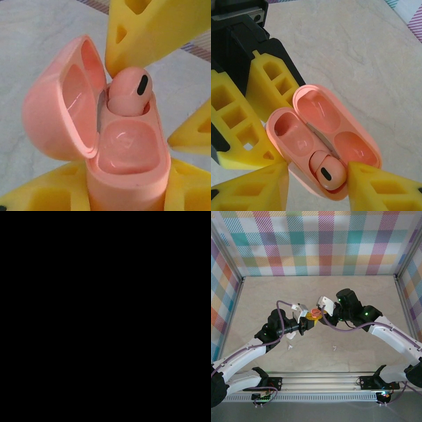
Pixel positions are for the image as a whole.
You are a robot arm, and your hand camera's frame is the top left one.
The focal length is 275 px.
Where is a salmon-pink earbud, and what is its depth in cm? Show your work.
Pixel: (128, 92)
Edges: (108, 91), (152, 91)
Apparent size = 152 − 108 = 44 px
Real size ≈ 1.5 cm
Depth = focal length × real size / apparent size = 275 × 1.5 / 44 = 9.4 cm
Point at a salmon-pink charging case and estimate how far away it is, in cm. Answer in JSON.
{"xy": [127, 149], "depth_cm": 7.5}
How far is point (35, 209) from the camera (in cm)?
6.5
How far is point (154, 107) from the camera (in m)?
0.09
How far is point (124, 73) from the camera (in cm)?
9.6
